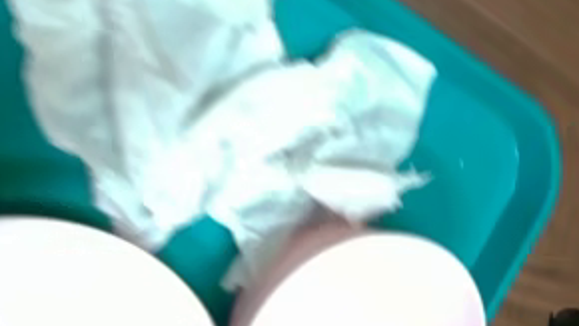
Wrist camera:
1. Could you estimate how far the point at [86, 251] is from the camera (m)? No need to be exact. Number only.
0.27
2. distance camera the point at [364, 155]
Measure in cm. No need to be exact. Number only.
29
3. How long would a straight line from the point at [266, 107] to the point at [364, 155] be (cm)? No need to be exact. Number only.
5
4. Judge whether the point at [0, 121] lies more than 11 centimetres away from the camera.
yes
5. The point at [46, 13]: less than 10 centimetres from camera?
no
